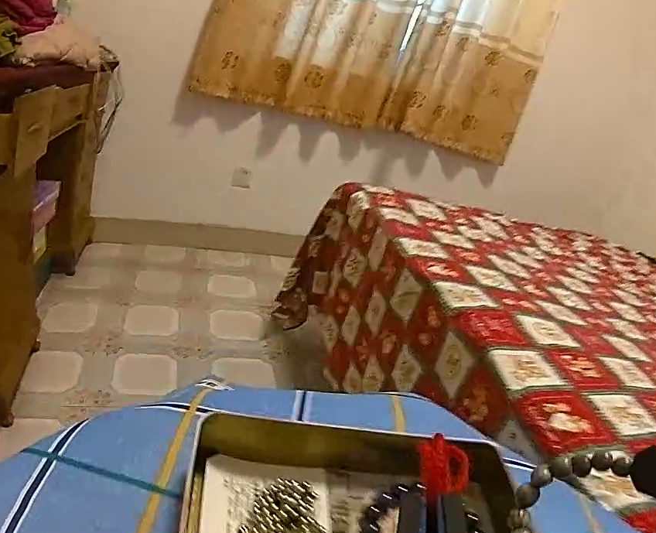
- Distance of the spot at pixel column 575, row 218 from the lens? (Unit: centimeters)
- Approx. 250.1 cm
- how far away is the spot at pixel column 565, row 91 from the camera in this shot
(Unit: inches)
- Approx. 85.2 in
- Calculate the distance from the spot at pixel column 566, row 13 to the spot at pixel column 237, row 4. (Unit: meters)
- Approx. 1.558 m
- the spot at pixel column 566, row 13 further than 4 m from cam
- No
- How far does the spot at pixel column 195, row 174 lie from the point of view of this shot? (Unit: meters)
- Approx. 2.052 m
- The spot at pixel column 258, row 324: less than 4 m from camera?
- Yes
